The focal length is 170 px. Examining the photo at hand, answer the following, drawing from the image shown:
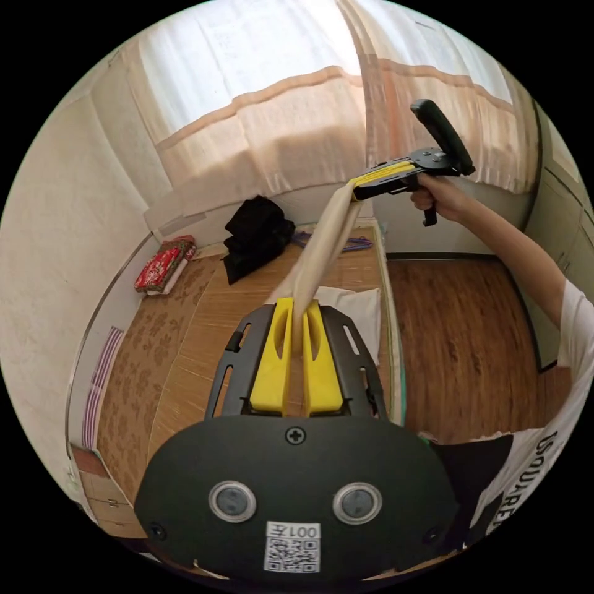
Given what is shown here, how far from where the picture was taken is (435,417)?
639mm

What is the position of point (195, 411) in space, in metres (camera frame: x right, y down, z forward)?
(-0.424, 0.440, 0.547)

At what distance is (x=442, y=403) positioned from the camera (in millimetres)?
667

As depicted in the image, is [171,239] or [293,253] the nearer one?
[293,253]

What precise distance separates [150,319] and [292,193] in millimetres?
1271

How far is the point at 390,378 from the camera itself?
1.435 ft

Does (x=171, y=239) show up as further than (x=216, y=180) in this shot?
Yes

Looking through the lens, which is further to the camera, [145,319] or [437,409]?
[145,319]

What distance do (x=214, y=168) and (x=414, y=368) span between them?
1640 mm

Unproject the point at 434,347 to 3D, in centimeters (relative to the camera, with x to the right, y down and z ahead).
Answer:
(84.0, 28.2, 87.5)

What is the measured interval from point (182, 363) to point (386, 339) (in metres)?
0.88

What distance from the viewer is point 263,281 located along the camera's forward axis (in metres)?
0.83

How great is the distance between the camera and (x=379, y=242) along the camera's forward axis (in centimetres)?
74.0

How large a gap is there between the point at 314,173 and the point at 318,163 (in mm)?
57

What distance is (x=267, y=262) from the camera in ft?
2.94

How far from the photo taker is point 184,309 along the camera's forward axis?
2.983ft

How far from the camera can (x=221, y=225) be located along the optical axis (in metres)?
1.06

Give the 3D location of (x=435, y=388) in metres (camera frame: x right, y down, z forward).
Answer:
(0.763, 0.485, 0.734)

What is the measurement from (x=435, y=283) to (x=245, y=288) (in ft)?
4.42

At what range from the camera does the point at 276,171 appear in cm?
73.0

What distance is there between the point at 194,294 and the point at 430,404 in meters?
1.51
